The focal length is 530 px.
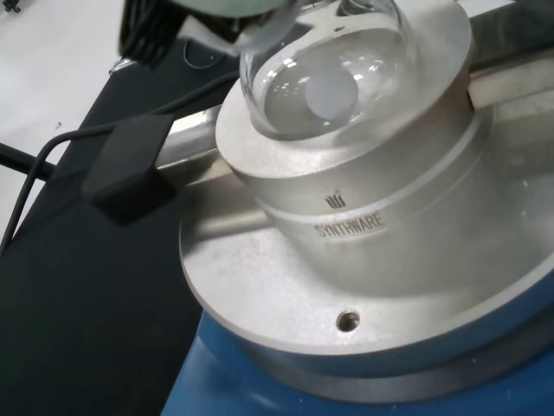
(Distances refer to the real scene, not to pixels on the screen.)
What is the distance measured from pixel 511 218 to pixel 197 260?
94 millimetres

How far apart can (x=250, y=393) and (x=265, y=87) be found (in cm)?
9.7

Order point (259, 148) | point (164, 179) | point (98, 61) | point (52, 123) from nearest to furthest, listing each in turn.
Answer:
point (259, 148) < point (164, 179) < point (52, 123) < point (98, 61)

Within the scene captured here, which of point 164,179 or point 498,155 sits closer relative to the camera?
point 498,155

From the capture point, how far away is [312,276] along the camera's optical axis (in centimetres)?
14.4

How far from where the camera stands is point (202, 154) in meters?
0.172

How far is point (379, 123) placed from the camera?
127 mm

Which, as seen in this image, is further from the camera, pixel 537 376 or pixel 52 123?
pixel 52 123

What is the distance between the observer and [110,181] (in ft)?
0.593

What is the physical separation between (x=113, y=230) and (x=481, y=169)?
1.007 ft

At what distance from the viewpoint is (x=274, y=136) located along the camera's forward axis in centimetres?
14.6

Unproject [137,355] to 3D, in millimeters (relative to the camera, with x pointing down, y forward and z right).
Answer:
(81, 293, -78)

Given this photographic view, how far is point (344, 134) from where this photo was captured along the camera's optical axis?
131mm

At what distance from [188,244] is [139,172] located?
0.096ft

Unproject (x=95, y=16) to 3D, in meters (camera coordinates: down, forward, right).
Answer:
(-1.401, 3.874, -1.333)

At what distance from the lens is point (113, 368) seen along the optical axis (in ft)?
0.966

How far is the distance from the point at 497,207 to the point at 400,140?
30mm

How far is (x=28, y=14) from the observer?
4.889 meters

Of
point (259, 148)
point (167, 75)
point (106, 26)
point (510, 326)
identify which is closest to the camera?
point (510, 326)

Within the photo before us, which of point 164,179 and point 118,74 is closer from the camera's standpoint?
point 164,179

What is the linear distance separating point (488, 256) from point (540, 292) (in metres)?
0.013

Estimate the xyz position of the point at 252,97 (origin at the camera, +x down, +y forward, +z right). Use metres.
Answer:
(-0.034, 0.160, -0.008)

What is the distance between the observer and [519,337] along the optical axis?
130mm
